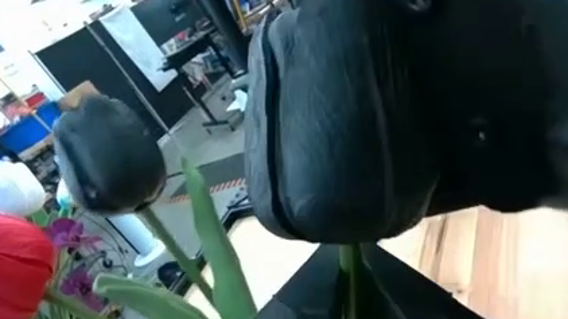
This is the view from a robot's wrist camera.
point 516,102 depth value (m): 0.063
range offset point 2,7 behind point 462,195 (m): 4.218
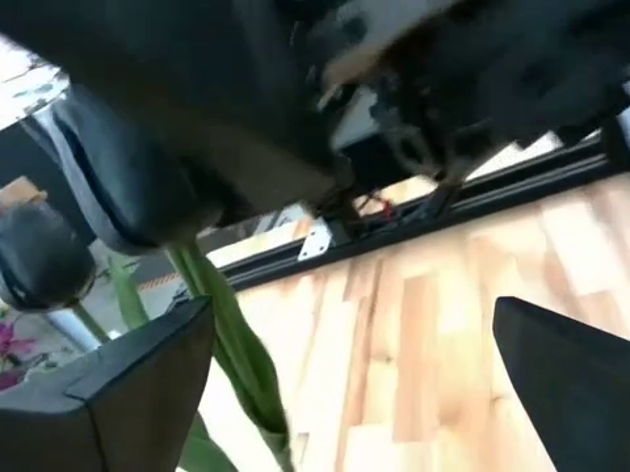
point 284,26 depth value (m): 0.091
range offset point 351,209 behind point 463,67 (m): 0.539
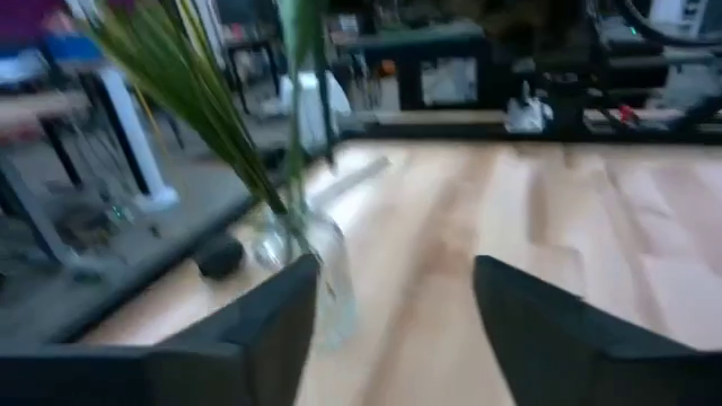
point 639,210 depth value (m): 0.362
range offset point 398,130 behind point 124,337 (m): 0.366
